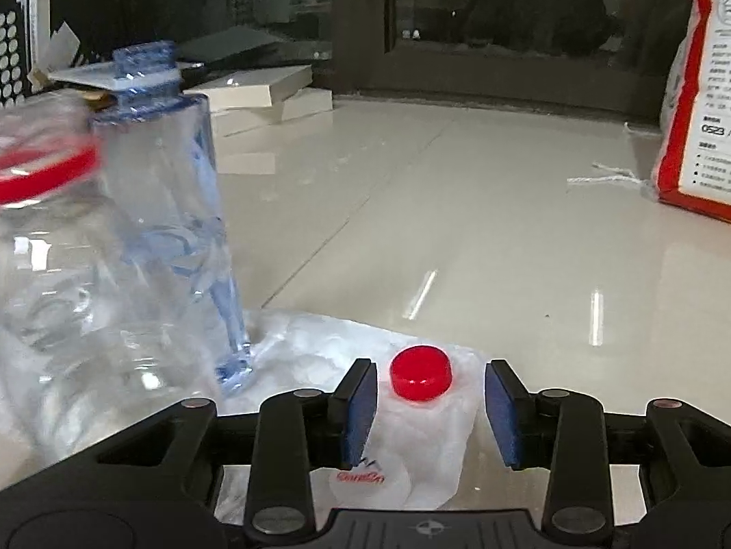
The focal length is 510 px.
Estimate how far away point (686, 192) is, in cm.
44.4
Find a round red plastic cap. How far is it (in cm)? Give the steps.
Location: (419, 370)
Endpoints: (390, 373), (452, 373)
Size in the image = 452 - 390 = 62 px
Physical size ~ 3.0 cm
Distance = focal length * physical size / size in the image = 510 * 3.0 / 62 = 24.7 cm
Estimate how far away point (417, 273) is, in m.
0.36
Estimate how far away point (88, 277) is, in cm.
9.0
